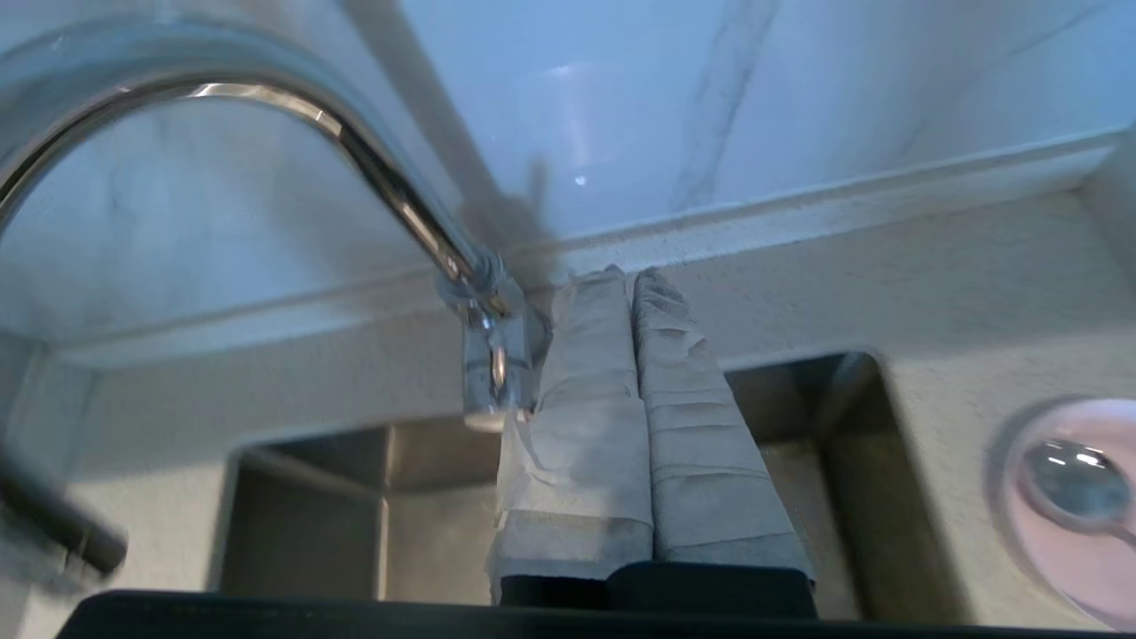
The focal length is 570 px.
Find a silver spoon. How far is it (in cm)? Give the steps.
Location: (1075, 485)
Edge pixels: (1072, 530), (1094, 449)
Size in pixels = √((1094 − 1072)² + (530 − 449)²) = 84 px
Physical size ≈ 4.9 cm
Depth = focal length × physical size ÷ size in pixels = 570 × 4.9 ÷ 84 = 33.2 cm
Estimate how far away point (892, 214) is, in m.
0.421
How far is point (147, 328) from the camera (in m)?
0.494
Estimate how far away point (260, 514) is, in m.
0.486
